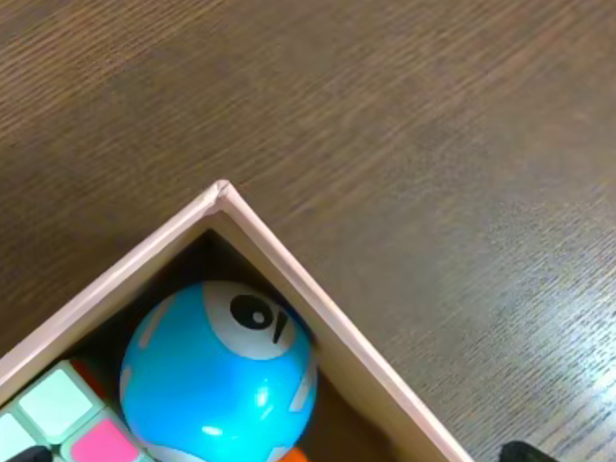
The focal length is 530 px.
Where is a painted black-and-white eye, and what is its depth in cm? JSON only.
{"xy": [247, 323], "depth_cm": 14.5}
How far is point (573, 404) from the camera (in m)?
0.246
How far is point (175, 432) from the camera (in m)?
0.143
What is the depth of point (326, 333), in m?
0.140
